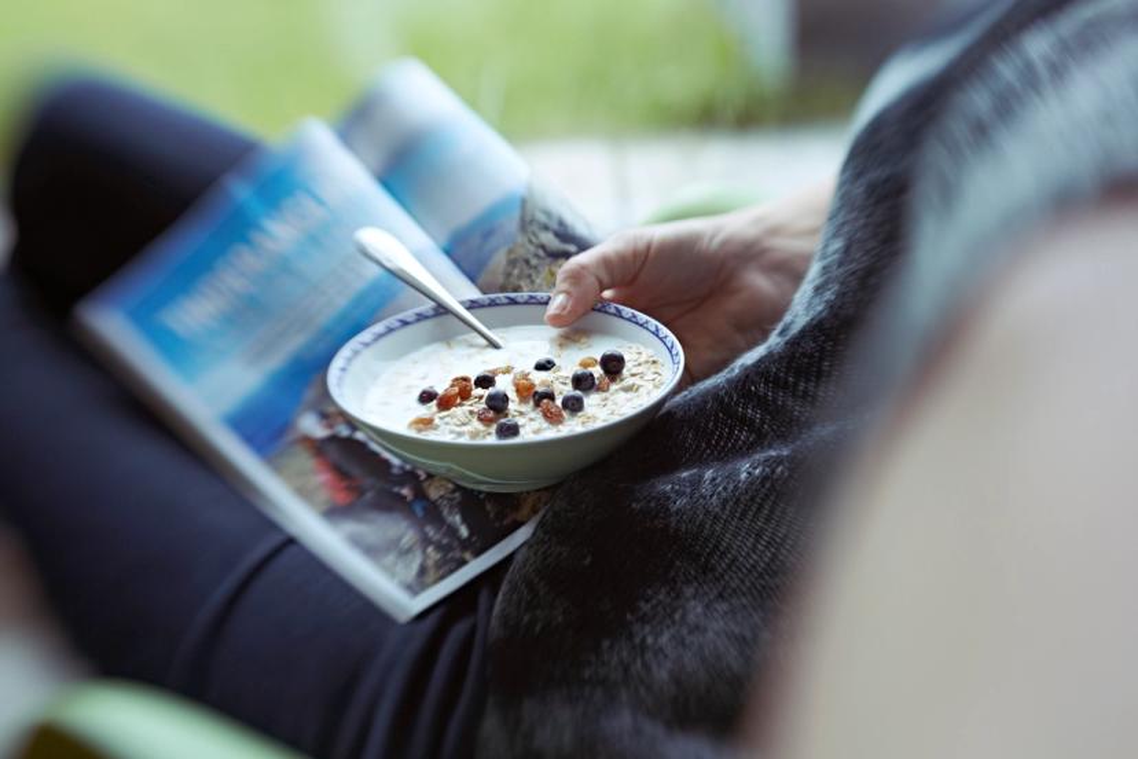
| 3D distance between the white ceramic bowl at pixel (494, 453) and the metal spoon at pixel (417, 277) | 118 millimeters |
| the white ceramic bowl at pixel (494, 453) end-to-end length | 144 millimeters |
